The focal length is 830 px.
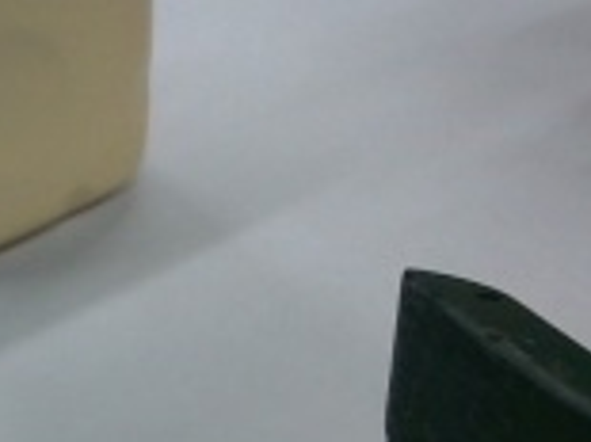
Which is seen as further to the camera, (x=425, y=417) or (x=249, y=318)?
(x=249, y=318)

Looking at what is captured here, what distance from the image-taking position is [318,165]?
0.28 meters

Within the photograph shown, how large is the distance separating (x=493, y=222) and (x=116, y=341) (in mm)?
120

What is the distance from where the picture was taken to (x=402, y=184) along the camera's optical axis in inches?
10.82

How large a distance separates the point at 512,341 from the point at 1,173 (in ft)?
0.49

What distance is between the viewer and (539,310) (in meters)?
0.24

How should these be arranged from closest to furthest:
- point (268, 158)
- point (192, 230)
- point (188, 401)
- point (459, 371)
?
1. point (459, 371)
2. point (188, 401)
3. point (192, 230)
4. point (268, 158)

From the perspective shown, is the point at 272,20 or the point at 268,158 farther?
the point at 272,20

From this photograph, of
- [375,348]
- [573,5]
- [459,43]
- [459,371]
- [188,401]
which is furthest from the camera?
[573,5]

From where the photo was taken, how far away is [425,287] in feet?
0.33

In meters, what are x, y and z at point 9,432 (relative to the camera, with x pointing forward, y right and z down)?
(0.181, -0.065, 0.049)

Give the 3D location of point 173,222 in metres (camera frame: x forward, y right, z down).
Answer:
(0.247, -0.036, 0.000)

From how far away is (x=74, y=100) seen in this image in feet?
0.69

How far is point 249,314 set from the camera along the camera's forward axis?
0.730ft

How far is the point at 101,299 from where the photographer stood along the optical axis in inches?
8.60

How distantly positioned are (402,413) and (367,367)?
4.41 inches

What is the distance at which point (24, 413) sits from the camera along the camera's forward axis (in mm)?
186

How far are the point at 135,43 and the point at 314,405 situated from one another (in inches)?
4.05

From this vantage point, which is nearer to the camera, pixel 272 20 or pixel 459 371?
pixel 459 371

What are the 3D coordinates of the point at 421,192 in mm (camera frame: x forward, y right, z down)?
(273, 37, -8)

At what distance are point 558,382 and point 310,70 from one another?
0.26 meters

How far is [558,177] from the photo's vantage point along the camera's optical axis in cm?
28.8

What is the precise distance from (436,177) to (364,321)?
0.237 feet
